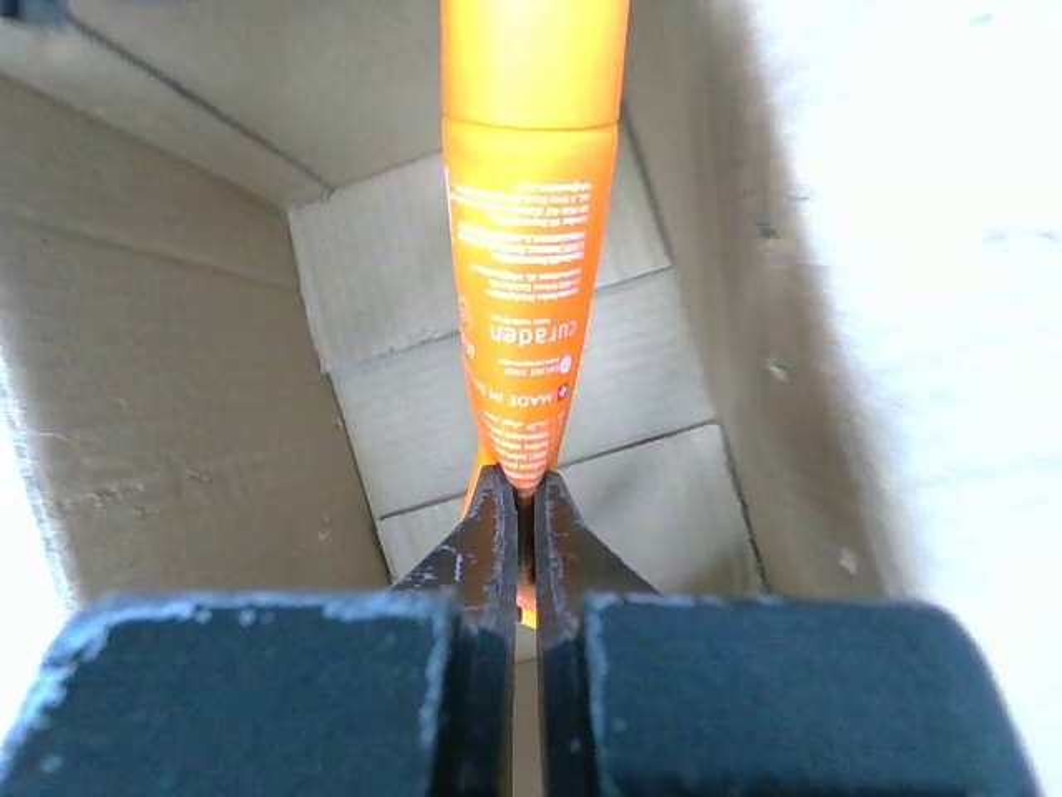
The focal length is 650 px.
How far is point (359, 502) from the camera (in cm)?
32.9
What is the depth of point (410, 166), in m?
0.34
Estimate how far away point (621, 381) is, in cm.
31.5
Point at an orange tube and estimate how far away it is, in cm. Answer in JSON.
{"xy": [533, 67], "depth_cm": 8.7}
